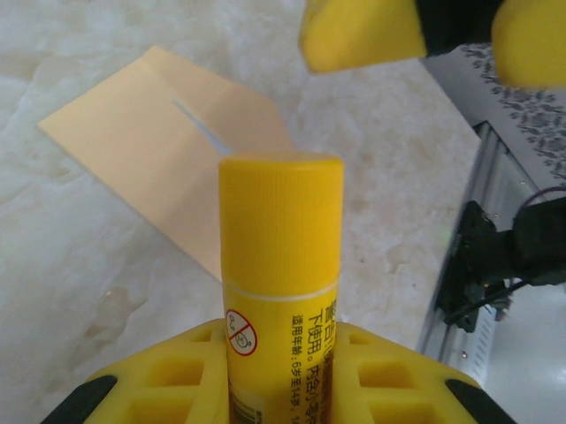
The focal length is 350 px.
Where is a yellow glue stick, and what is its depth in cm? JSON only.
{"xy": [279, 198], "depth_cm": 6.0}
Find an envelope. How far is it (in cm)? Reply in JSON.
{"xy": [154, 128], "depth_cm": 29.8}
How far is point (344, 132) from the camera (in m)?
0.428
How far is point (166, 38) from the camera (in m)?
0.330
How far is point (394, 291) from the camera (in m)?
0.398
